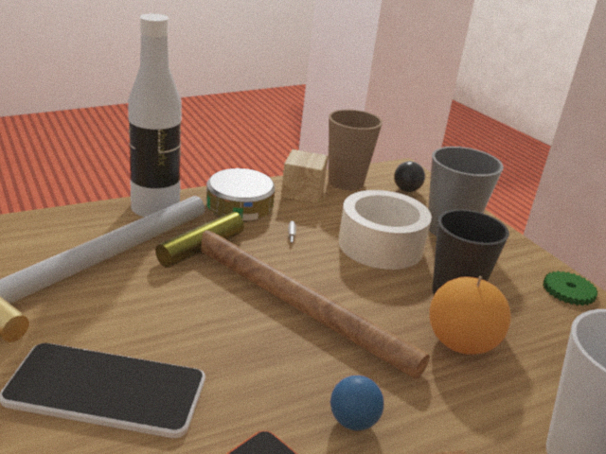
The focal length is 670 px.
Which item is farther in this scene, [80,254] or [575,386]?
[80,254]

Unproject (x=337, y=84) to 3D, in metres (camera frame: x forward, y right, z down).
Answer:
(2.519, 0.130, -0.538)

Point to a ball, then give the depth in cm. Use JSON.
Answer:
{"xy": [409, 176], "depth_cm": 90.1}

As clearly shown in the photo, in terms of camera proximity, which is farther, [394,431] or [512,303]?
[512,303]

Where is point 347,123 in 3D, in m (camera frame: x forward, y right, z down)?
(0.924, 0.062, -0.143)

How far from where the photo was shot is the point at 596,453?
0.49m

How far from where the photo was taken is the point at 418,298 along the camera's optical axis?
27.88 inches

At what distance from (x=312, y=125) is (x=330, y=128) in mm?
1875

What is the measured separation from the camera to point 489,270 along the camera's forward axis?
0.68m

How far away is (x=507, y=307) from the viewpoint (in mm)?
614

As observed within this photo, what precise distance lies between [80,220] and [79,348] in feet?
0.79

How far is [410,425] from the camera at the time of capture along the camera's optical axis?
550 mm

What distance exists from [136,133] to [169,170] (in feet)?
0.19

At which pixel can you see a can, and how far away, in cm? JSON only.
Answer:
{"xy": [240, 194], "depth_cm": 79.6}

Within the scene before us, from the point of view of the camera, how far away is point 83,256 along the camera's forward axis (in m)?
0.67

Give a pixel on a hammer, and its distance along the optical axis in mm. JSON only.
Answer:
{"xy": [54, 270], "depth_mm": 647}

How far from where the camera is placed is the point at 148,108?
0.73m

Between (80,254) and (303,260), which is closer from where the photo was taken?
(80,254)

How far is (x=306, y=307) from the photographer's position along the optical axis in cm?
64.8

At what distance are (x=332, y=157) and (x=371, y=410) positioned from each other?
1.472 ft
